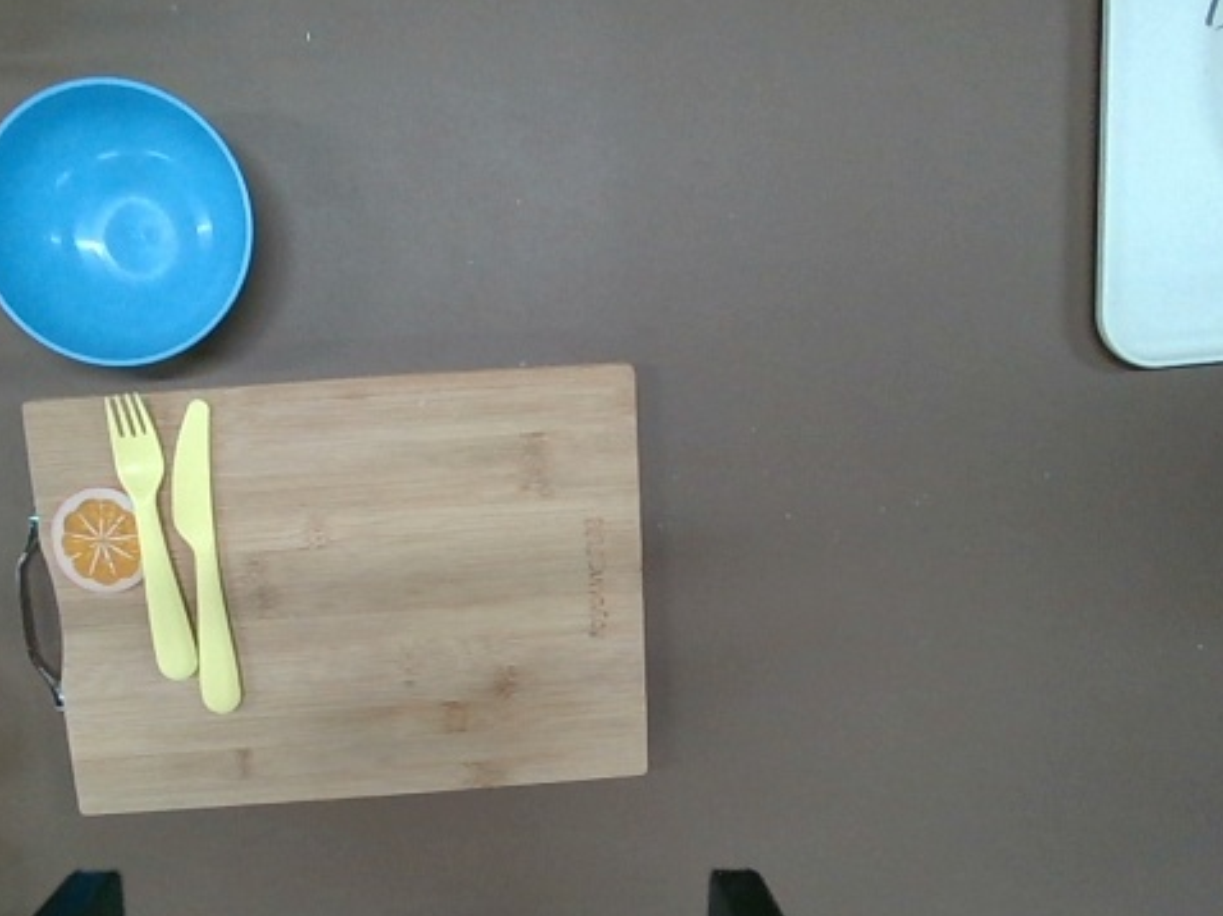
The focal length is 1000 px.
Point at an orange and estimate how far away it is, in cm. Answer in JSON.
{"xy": [95, 530], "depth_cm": 53.4}
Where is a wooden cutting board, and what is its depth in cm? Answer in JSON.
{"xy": [431, 543], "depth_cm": 54.5}
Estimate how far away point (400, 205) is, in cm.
53.1
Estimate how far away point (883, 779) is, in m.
0.596
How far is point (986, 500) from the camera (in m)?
0.572
